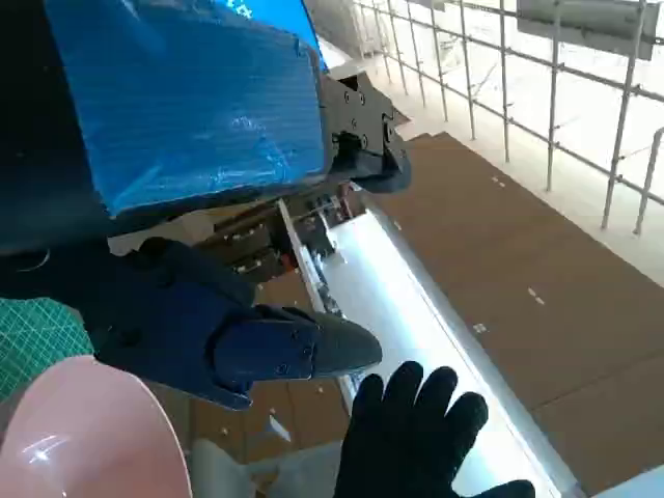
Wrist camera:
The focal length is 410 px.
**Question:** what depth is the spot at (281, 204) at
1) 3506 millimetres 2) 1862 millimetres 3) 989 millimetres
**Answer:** 1) 3506 millimetres

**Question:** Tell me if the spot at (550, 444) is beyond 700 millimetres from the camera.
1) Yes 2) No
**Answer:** 1) Yes

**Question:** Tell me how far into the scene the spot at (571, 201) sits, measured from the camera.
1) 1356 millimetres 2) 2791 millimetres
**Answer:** 2) 2791 millimetres

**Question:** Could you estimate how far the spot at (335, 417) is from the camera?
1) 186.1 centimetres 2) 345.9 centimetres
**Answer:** 1) 186.1 centimetres

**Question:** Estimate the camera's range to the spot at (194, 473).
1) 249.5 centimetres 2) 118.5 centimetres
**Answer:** 2) 118.5 centimetres

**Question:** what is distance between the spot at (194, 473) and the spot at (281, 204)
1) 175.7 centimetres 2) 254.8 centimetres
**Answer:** 2) 254.8 centimetres

